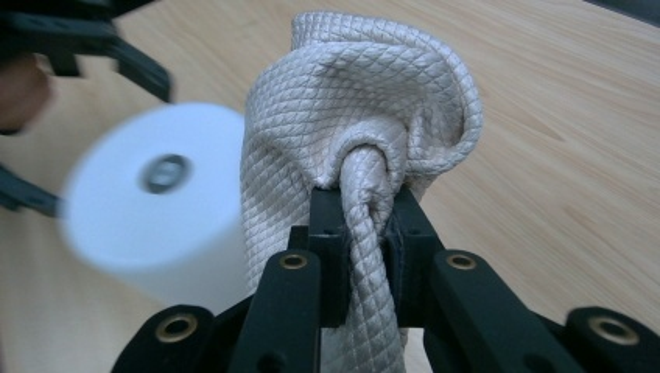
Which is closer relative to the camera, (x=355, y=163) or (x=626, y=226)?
(x=355, y=163)

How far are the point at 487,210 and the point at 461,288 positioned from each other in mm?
198

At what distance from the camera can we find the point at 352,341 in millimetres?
79

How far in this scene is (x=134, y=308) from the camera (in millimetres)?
227

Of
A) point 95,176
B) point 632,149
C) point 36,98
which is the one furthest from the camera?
point 632,149

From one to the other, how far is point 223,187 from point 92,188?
5.4cm

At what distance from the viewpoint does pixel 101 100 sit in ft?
1.159

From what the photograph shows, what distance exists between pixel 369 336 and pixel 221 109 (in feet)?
0.374

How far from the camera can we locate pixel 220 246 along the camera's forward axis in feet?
0.384

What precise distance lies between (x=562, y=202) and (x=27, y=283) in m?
0.391

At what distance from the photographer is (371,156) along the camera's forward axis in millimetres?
91

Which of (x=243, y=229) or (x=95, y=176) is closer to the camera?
(x=243, y=229)

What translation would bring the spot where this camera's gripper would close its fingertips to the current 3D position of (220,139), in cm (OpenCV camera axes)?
(-5.4, -2.8, 2.8)

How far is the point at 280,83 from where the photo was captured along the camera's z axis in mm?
91

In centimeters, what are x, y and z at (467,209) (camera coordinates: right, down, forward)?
(10.0, 1.6, 24.1)

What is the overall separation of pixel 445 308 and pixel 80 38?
0.742 ft

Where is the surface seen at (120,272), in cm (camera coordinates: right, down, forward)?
(-7.2, 3.0, 11.6)

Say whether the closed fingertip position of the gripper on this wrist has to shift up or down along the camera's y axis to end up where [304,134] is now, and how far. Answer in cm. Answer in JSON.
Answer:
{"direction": "up", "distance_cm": 2.2}

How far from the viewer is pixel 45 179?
11.83 inches

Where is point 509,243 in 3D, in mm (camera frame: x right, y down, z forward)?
(121, 37, 224)

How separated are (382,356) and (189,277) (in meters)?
0.080

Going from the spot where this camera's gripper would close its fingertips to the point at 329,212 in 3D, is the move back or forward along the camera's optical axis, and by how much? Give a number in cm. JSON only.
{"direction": "back", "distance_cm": 2.7}

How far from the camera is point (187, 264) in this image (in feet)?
0.387

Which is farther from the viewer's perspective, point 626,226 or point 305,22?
point 626,226

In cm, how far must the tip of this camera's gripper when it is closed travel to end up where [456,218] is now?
15.0

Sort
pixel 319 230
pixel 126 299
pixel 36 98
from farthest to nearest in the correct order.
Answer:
pixel 126 299 → pixel 36 98 → pixel 319 230

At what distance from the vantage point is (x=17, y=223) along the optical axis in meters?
0.277
